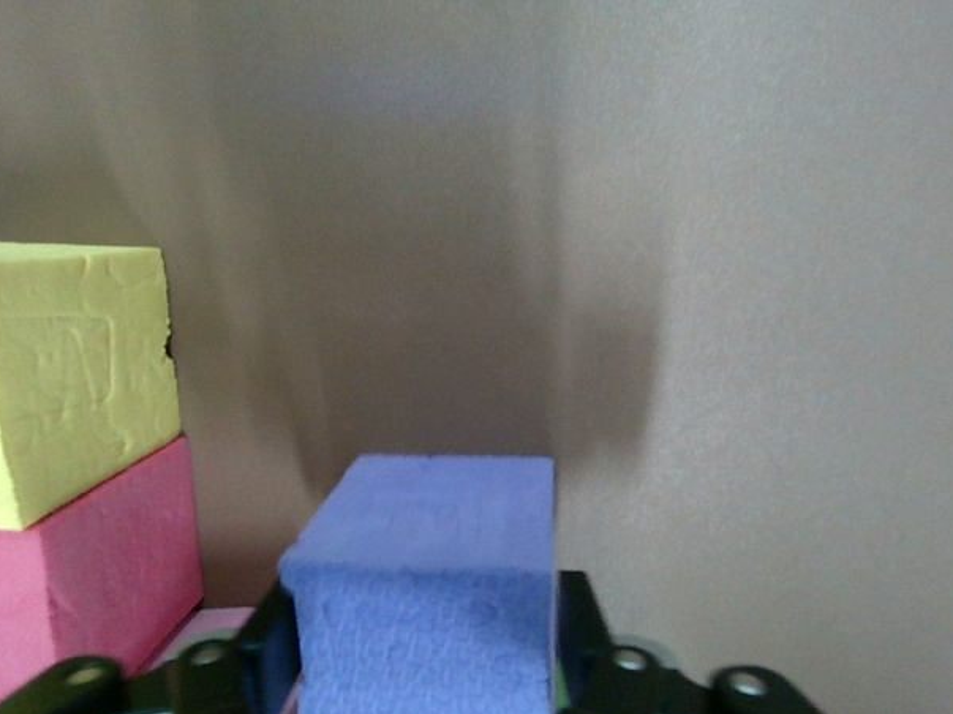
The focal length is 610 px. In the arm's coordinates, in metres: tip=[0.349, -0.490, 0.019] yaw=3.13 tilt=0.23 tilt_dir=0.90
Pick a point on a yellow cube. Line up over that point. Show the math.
Yellow cube: at (67, 381)
Going straight down, the gripper lands at: (435, 617)
Error right in the image ≈ -0.085 m
Error up in the image ≈ 0.068 m
Image right, in the arm's axes = (cos(yaw), sin(yaw)) = (cos(3.13), sin(3.13)) = (-1.000, 0.012)
Image up, in the arm's axes = (-sin(yaw), cos(yaw)) = (-0.012, -1.000)
Move = error right × image right + error up × image up = -0.085 × (-1.000, 0.012) + 0.068 × (-0.012, -1.000) = (0.084, -0.069) m
Target = tip + move = (0.349, -0.490) + (0.084, -0.069) = (0.433, -0.559) m
Distance to move = √(0.084² + (-0.069)²) = 0.109 m
Lined up before the move (within 0.02 m)? 0.109 ≥ 0.02, so no
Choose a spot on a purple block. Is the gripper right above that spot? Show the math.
Purple block: at (424, 632)
Going straight down, the gripper lands at: (435, 617)
Error right in the image ≈ 0.006 m
Error up in the image ≈ 0.021 m, after correcting for the viewing angle (in raw pixels, the point is below the landing spot)
Image right, in the arm's axes = (cos(yaw), sin(yaw)) = (cos(3.13), sin(3.13)) = (-1.000, 0.012)
Image up, in the arm's axes = (-sin(yaw), cos(yaw)) = (-0.012, -1.000)
Move = error right × image right + error up × image up = 0.006 × (-1.000, 0.012) + 0.021 × (-0.012, -1.000) = (-0.006, -0.021) m
Target = tip + move = (0.349, -0.490) + (-0.006, -0.021) = (0.343, -0.511) m
Distance to move = √((-0.006)² + (-0.021)²) = 0.022 m
Lined up (within 0.02 m)? 0.022 ≥ 0.02, so no
